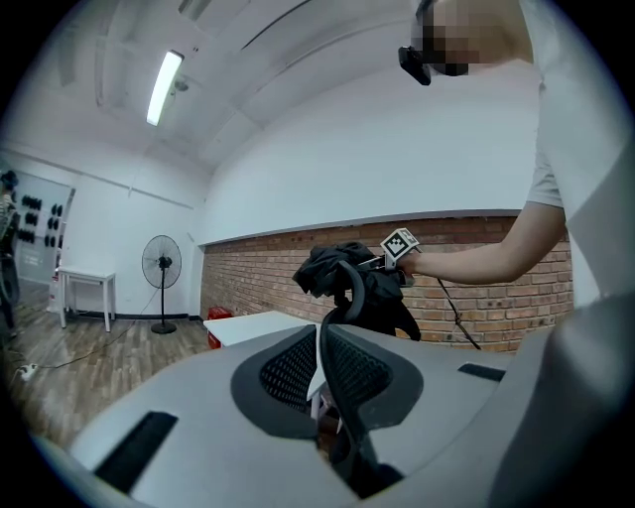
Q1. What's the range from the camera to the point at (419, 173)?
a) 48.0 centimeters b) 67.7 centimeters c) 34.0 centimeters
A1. b

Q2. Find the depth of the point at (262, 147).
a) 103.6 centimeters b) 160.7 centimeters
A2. b

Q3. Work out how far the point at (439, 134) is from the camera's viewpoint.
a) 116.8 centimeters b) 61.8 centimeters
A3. b

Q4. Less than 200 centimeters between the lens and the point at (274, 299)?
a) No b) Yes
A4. b

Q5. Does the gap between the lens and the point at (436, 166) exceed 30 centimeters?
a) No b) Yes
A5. b

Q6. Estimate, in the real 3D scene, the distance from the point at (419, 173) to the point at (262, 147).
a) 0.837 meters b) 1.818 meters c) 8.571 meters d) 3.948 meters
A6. b

